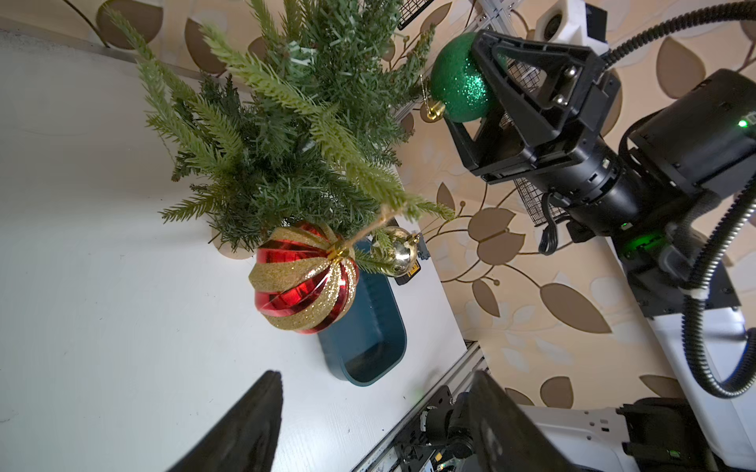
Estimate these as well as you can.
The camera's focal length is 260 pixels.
> From the camera, which is not to the right of the other, the green glittery ball at 460,89 or the larger red-and-gold striped ball at 305,274? Return JSON.
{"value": "the larger red-and-gold striped ball"}
> If the image were wrongly displayed as its mirror image, which way would one look from the larger red-and-gold striped ball at 305,274 to find the green glittery ball at 460,89, left or right? Return JSON.
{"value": "left"}
> Tearing strips off a print of this image starting at its top, which of the larger red-and-gold striped ball at 305,274 or the green glittery ball at 460,89 is torn away first? Return JSON.
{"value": "the green glittery ball"}
